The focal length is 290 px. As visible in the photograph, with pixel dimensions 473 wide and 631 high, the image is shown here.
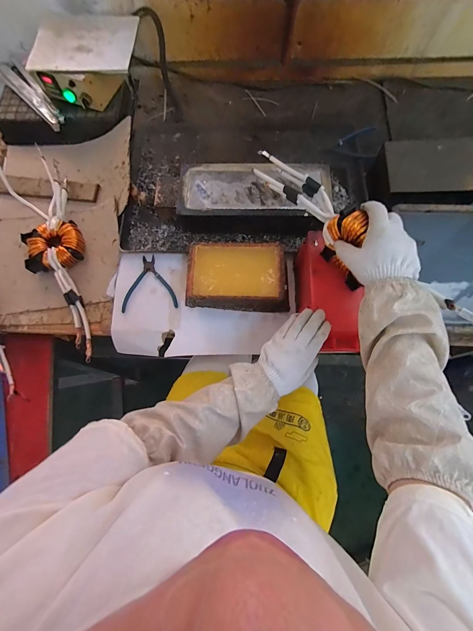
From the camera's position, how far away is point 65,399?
1088 mm

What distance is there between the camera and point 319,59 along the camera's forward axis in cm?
85.4

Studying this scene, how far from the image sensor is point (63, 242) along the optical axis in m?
0.689

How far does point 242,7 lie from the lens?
0.753 m

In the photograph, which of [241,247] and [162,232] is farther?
[162,232]

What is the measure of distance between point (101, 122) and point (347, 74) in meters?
0.736

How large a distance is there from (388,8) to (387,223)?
751 mm

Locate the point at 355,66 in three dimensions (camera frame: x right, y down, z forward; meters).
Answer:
(0.358, -0.751, 0.875)

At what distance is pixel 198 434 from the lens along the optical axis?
1.346ft

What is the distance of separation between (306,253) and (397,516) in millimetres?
437

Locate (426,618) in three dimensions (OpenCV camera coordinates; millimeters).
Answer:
(134, 214, 205)

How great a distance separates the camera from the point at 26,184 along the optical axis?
0.775 metres

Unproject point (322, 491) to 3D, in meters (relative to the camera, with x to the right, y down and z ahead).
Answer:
(0.160, 0.327, 0.538)

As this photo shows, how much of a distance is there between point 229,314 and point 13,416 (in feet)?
1.783

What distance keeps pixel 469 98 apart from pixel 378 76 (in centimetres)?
27.0

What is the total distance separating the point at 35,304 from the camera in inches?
27.80

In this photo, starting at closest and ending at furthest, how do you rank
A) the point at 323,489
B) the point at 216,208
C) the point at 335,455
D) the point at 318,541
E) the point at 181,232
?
the point at 318,541 < the point at 323,489 < the point at 216,208 < the point at 181,232 < the point at 335,455

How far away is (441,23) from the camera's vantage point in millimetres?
765

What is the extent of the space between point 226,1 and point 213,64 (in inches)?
5.70

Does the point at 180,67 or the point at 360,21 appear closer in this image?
the point at 360,21

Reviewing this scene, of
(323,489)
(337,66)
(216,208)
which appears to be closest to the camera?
(323,489)

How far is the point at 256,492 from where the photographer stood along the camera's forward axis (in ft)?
1.019

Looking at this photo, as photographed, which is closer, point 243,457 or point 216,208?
point 243,457
